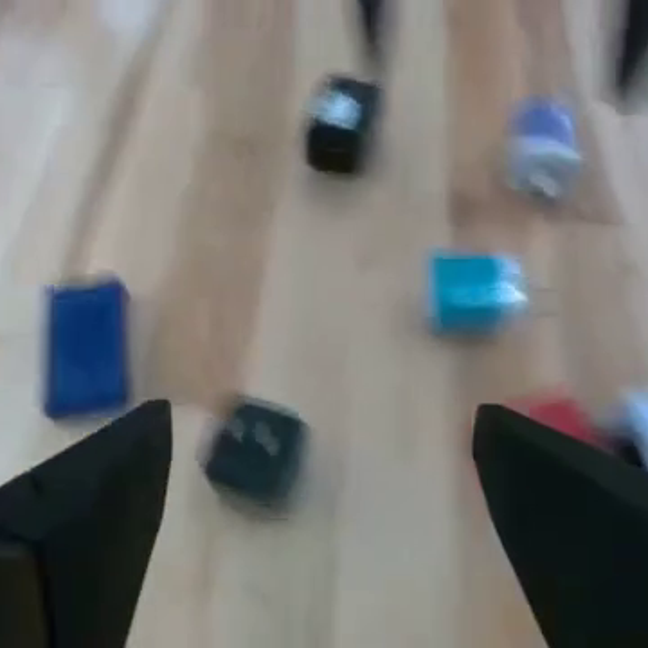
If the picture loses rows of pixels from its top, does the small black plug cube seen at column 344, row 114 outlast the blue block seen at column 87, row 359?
No
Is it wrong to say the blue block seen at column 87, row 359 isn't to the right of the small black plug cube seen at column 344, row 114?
No
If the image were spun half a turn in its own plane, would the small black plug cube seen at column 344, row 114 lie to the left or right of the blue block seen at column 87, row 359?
Left
